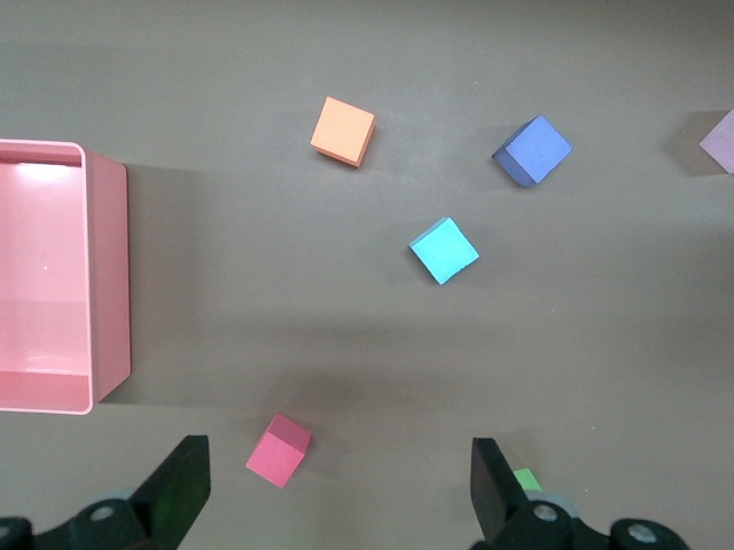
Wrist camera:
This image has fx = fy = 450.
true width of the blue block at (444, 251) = 6.0 cm
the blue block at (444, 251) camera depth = 54.5 cm
